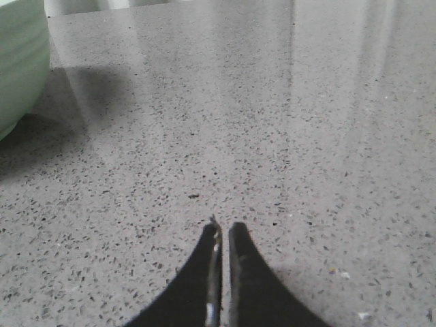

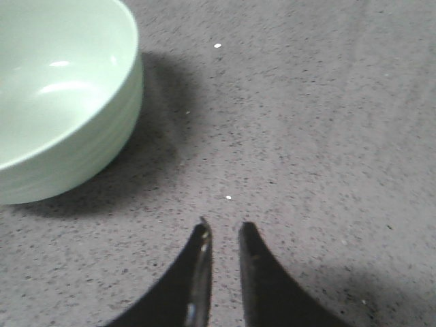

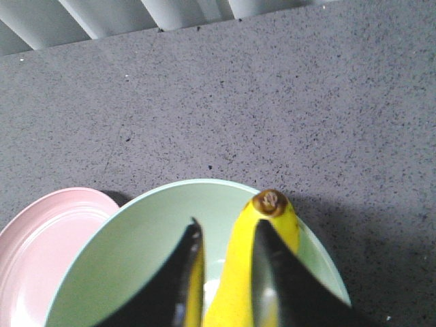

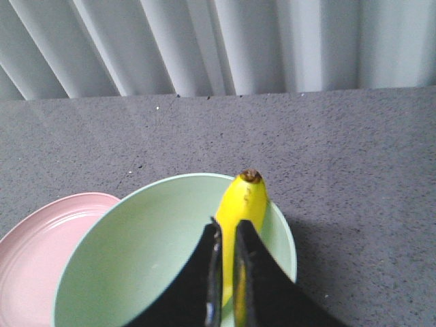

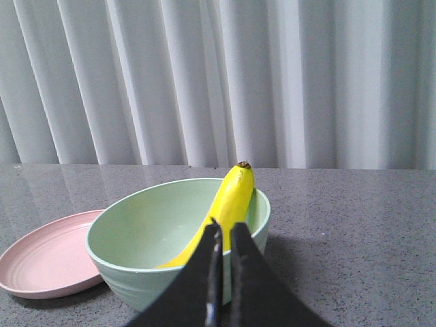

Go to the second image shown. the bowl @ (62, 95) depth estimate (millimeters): 327
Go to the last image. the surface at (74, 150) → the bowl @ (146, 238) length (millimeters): 617
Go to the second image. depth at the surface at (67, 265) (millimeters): 243
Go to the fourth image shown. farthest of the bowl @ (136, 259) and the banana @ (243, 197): bowl
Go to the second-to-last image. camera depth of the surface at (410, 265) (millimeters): 315
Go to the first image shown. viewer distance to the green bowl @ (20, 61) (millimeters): 216
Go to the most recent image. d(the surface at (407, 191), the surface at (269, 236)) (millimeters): 254
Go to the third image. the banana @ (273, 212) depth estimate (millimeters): 168
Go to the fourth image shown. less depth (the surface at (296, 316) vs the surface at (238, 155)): surface at (296, 316)
